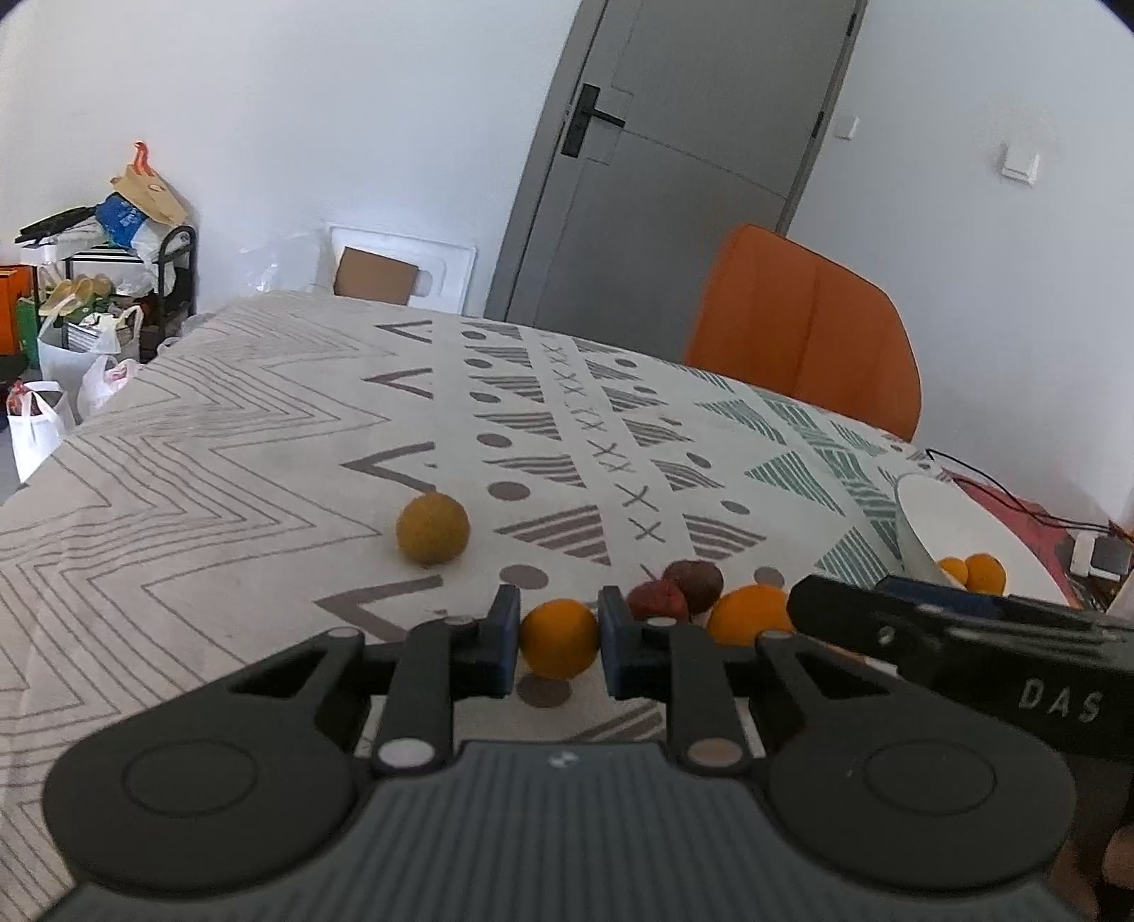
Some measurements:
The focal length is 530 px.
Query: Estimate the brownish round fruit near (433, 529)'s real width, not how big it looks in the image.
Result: ~1.1 in
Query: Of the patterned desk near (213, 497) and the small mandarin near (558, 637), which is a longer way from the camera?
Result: the patterned desk
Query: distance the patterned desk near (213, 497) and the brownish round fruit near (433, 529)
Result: ~3.7 in
